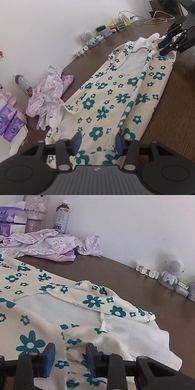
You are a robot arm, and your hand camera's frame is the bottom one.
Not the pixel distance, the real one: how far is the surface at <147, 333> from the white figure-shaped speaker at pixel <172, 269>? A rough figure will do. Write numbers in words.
Four hundred forty-eight millimetres.

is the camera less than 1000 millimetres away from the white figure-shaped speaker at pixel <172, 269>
Yes.

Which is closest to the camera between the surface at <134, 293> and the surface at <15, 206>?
The surface at <134, 293>.

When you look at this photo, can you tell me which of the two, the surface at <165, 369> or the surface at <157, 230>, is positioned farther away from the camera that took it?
The surface at <157, 230>.

